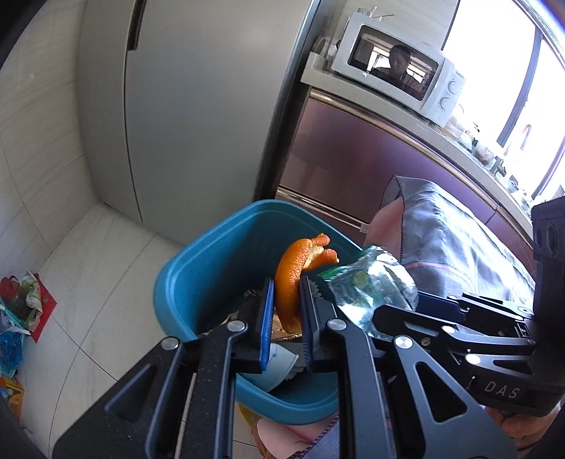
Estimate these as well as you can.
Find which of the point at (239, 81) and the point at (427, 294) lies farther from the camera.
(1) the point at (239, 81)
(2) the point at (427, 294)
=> (1) the point at (239, 81)
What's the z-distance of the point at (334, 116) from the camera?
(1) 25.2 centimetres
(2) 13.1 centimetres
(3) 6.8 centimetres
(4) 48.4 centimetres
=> (4) 48.4 centimetres
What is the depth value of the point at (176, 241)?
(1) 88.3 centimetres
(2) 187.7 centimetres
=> (1) 88.3 centimetres
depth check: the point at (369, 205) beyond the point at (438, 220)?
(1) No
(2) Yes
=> (2) Yes
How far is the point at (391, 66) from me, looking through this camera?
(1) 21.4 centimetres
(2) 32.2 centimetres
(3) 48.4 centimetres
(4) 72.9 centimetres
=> (3) 48.4 centimetres
